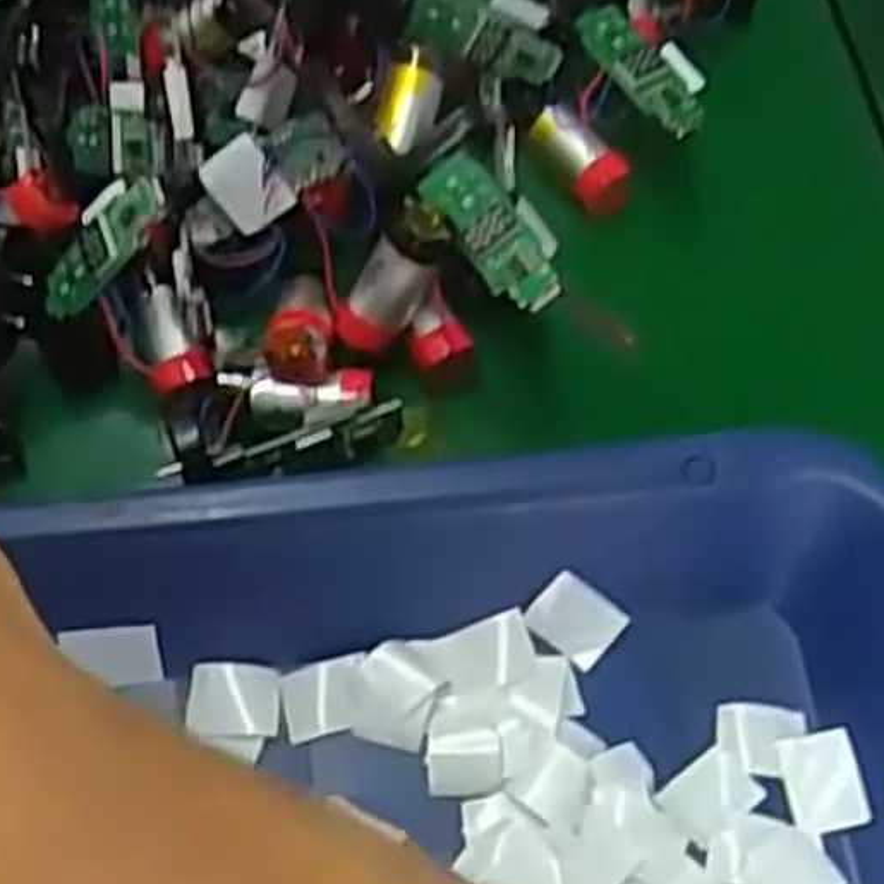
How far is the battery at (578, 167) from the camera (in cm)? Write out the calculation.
Endpoints: (535, 117), (622, 204)
Physical size: about 3.3 cm
Apparent size = sqrt((622 - 535)^2 + (204 - 117)^2) = 123 px
Focal length: about 1290 px
Distance from the camera = focal length * physical size / apparent size = 1290 * 3.3 / 123 = 34.6 cm
